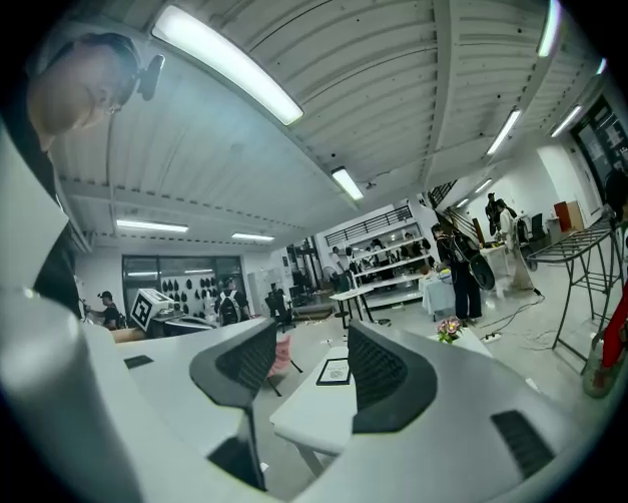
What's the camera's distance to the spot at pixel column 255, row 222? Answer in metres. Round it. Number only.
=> 3.6
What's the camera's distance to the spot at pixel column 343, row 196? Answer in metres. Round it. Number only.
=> 3.2
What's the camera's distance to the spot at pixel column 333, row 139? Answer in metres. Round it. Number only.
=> 1.8
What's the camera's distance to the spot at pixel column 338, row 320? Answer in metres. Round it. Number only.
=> 3.7
